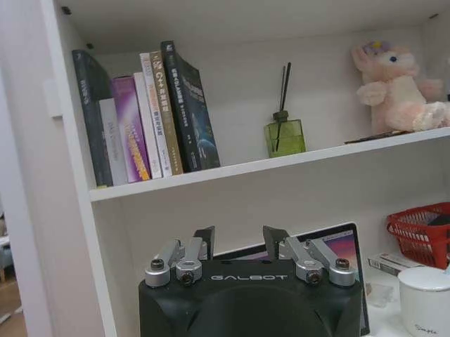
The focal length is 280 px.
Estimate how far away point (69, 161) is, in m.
0.667
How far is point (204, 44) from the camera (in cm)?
70.7
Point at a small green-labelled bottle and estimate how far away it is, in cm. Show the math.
Location: (285, 140)
Opposite edges: (265, 136), (301, 129)
Size in the image = √((301 - 265)² + (136 - 129)²) = 37 px
Physical size ≈ 9.7 cm
Depth = focal length × physical size / size in the image = 280 × 9.7 / 37 = 73.4 cm
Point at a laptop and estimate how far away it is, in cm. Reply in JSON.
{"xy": [339, 238], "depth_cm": 45.8}
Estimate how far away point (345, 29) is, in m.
0.771
